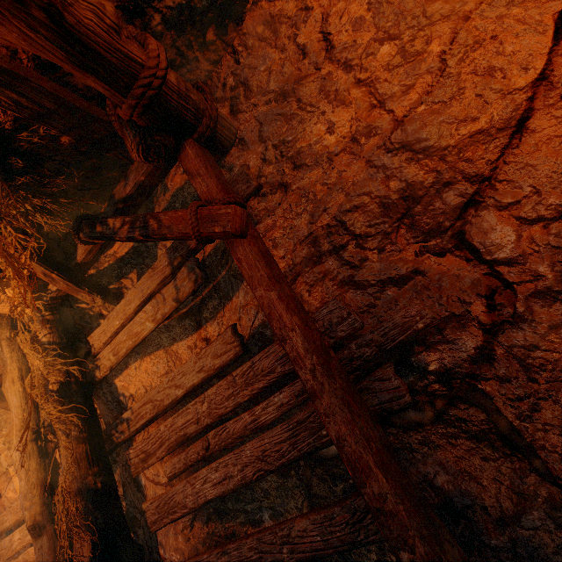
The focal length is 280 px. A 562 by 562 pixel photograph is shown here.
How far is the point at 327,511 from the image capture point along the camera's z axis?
5.68 feet

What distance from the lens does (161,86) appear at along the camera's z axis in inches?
69.7

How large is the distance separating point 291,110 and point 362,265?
1492mm

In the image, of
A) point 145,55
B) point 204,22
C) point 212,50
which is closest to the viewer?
point 145,55

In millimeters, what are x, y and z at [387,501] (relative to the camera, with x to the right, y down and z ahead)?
(508, 1051, 1338)

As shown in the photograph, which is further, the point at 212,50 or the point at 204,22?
the point at 212,50

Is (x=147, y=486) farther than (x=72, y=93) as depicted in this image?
Yes

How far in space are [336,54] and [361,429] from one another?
2.65m

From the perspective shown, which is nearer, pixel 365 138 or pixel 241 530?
pixel 365 138

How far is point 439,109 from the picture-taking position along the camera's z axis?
1.78 m

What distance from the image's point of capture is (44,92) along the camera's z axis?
1.90 metres

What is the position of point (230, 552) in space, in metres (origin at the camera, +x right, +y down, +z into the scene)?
(-0.37, 1.99, 2.06)

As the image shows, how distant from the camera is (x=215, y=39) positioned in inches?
98.7

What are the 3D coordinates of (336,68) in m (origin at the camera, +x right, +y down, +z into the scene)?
(0.44, -1.67, 2.20)

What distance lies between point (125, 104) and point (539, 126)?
7.86 ft

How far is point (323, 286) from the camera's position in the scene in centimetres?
207

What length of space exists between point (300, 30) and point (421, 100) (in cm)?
129

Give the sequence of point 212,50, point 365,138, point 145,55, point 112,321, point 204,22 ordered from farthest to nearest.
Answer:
point 112,321, point 212,50, point 204,22, point 365,138, point 145,55

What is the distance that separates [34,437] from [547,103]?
5391 mm

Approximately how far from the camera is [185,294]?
246 centimetres

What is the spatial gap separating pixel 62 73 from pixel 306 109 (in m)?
1.90

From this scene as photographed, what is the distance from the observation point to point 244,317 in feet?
8.06

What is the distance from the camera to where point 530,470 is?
1.47m
